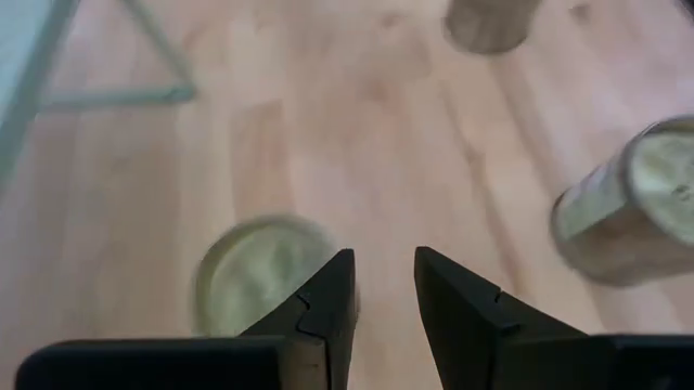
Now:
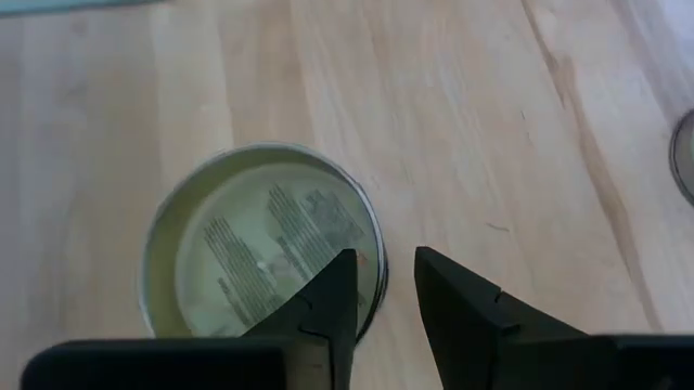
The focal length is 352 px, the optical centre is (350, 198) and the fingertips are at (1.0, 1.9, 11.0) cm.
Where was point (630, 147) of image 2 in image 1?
[524, 218]
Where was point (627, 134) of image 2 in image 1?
[521, 209]
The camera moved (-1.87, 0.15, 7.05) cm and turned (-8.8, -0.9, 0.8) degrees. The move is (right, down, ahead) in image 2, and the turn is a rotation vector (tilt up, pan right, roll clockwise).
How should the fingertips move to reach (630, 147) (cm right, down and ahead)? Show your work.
Same point in image 1: (524, 218)
Lens distortion: small
With the camera's turn undone = (524, 218) rotated by (8.8, 0.9, -0.8) degrees = (531, 161)
Shift in x = 531 − 630 = -99 px
Pixels from centre = 531 − 350 = 181 px
Depth = (focal length × move right − pixels from centre × move ahead) ÷ shift = (352 × (-1.87) − 181 × 7.05) ÷ (-99) = (-658.24 − 1276.05) ÷ (-99) = -1934.29 ÷ (-99) = 19.5 cm
Right of the camera ≈ 15.7 cm
Down from the camera ≈ -2.9 cm
Offset = (right, down, depth) − fingertips = (15.7, -2.9, 19.5) − (1.0, 1.9, 11.0) = (14.7, -4.8, 8.5) cm
Between the fingers? no
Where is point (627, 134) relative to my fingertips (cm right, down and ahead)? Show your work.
Same point in image 1: (521, 209)
Lens distortion: small
With the camera's turn undone = (521, 209) rotated by (8.8, 0.9, -0.8) degrees = (529, 152)
Shift in x = 529 − 627 = -98 px
Pixels from centre = 529 − 350 = 179 px
Depth = (focal length × move right − pixels from centre × move ahead) ÷ shift = (352 × (-1.87) − 179 × 7.05) ÷ (-98) = (-658.24 − 1261.95) ÷ (-98) = -1920.19 ÷ (-98) = 19.6 cm
Right of the camera ≈ 15.7 cm
Down from the camera ≈ -3.6 cm
Offset = (right, down, depth) − fingertips = (15.7, -3.6, 19.6) − (1.0, 1.9, 11.0) = (14.7, -5.5, 8.6) cm
Between the fingers? no
